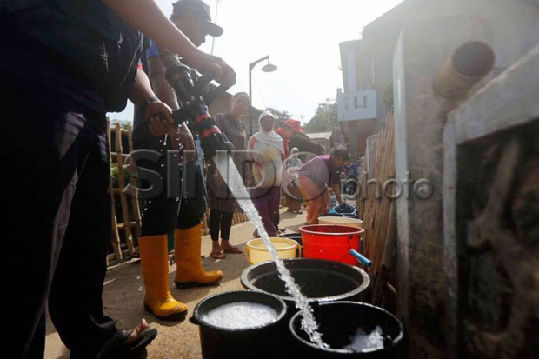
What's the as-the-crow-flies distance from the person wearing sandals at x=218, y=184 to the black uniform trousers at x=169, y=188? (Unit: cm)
About 117.3 cm, straight-line.
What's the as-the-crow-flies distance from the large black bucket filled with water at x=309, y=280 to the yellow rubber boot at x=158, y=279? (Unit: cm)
About 79.0 cm, straight-line.
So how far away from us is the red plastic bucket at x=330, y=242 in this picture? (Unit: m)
Its depth is about 1.942 m.
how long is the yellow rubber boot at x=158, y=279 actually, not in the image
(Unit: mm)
444 mm.
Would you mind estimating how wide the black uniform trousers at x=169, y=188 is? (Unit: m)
Approximately 0.343 m.
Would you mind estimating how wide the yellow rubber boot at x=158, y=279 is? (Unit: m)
It measures about 0.126 m.
